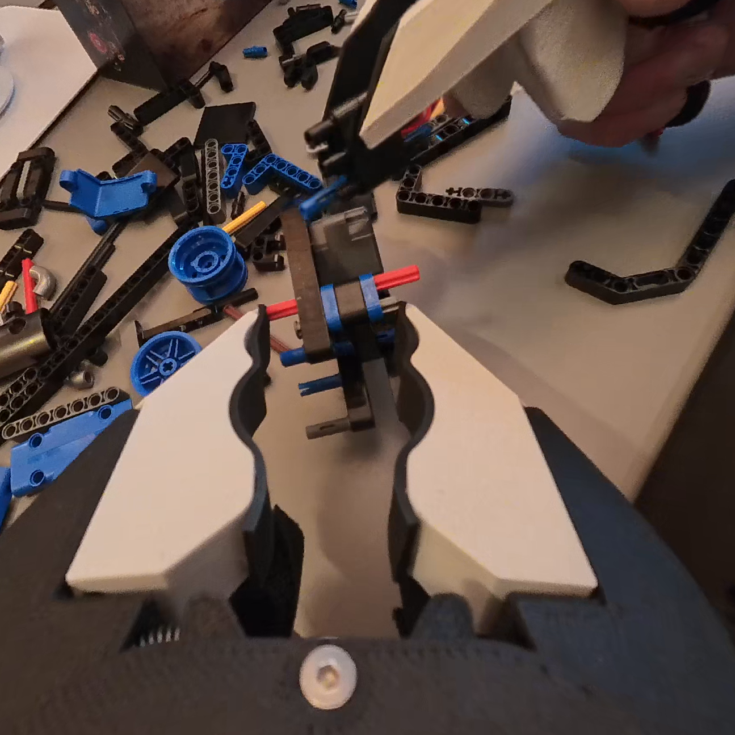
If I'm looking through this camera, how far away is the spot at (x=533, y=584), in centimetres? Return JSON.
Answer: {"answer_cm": 6.4}
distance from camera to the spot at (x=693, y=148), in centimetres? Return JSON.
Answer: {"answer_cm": 21.2}
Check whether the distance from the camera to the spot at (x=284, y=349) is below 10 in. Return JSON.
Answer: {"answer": true}
